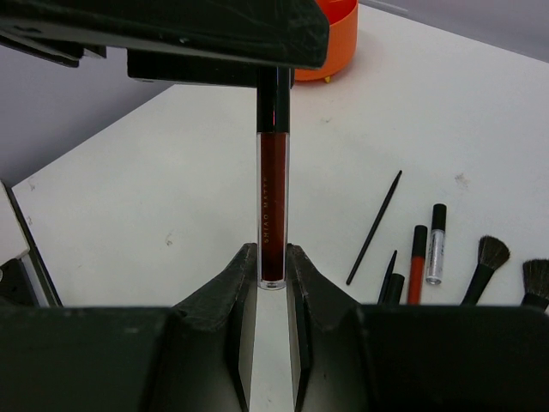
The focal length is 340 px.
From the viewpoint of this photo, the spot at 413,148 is 42.8 centimetres away.
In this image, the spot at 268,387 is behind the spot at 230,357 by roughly 23.7 centimetres.
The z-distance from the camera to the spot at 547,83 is 45.3 centimetres.
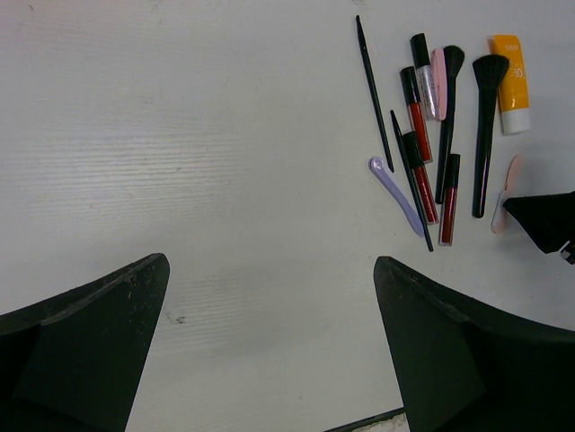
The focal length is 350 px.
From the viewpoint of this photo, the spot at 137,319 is 12.0 centimetres away.
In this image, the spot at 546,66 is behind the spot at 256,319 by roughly 12.1 centimetres.
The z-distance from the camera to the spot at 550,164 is 45.2 centimetres.
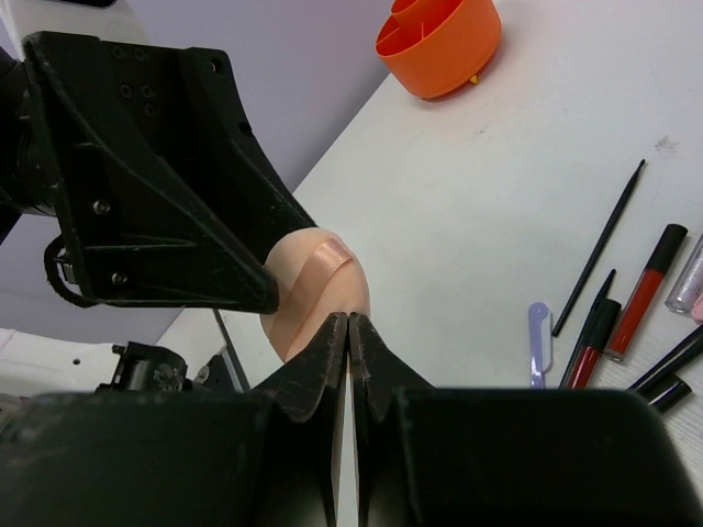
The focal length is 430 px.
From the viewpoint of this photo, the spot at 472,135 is 50.0 centimetres away.
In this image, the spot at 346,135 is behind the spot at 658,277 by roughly 42.1 centimetres.
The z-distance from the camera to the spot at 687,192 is 31.1 centimetres.
